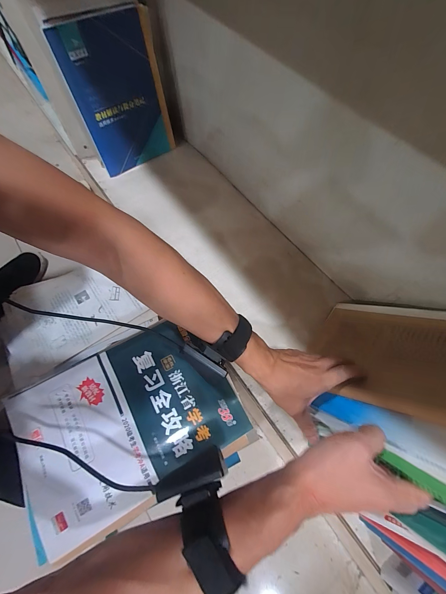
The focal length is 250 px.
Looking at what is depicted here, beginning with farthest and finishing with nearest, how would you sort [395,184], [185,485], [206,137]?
[206,137], [395,184], [185,485]

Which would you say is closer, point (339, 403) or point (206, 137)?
point (339, 403)

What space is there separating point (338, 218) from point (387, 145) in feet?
0.490

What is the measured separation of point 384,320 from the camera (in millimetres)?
446

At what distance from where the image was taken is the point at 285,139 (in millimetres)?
476

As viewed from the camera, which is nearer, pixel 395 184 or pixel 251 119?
pixel 395 184

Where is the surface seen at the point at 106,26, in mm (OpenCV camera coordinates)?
(-240, -557, 517)

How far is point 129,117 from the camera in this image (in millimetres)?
639

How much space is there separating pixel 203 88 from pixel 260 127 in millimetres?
219

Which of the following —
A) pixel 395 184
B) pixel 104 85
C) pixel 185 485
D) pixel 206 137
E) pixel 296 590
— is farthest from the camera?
pixel 206 137

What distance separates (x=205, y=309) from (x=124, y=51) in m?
0.649

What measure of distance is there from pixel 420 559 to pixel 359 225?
1.514ft

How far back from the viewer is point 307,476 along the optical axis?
0.217 m

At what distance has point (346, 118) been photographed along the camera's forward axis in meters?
0.364

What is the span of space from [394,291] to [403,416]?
25.0cm

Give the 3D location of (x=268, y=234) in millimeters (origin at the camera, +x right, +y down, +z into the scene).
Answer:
(112, -152, 622)

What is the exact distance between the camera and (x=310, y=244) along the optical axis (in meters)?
0.576

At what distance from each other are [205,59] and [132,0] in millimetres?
188

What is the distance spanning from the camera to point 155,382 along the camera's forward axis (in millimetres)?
378

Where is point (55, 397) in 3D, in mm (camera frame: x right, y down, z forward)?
(-245, 147, 356)

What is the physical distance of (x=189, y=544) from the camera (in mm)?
188

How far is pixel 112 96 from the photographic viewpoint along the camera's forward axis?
59.1 centimetres
